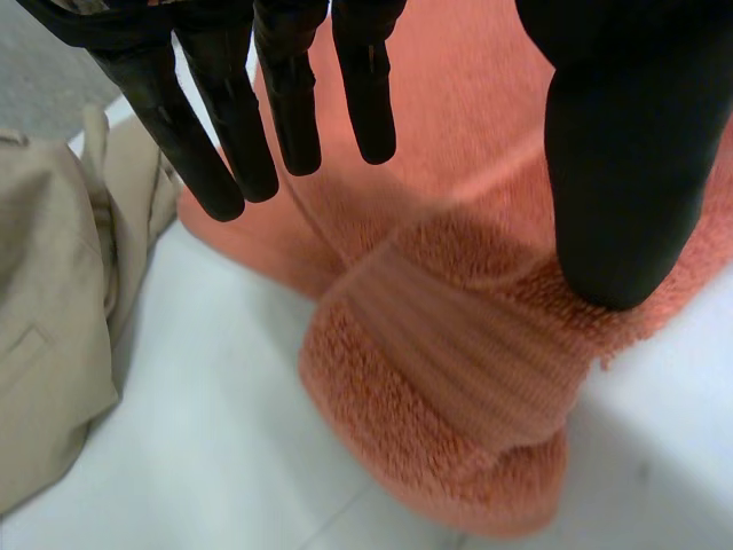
(1) Which is nearest the camera out of point column 198, row 461 and point column 103, row 392?
Solution: Point column 198, row 461
(2) From the camera, how far is point column 117, row 102? Roughly is fine. Write numbers in words.
Solution: Five hundred four millimetres
(3) Is point column 49, row 292 or is point column 576, row 500 the farther one from the camera?
Solution: Point column 49, row 292
(4) Depth reading at point column 20, row 296? Roughly is fine. Write numbers in words.
Solution: Two hundred eleven millimetres
(5) How far off is point column 347, row 508 from whoever took this picture? Roughly is fine. Write numbers in words.
Solution: One hundred fifty-five millimetres
(6) How much distance lies between point column 347, row 508 and point column 20, row 296, point to point? Roughly is fine. Write numbers in words.
Solution: One hundred eighty-two millimetres
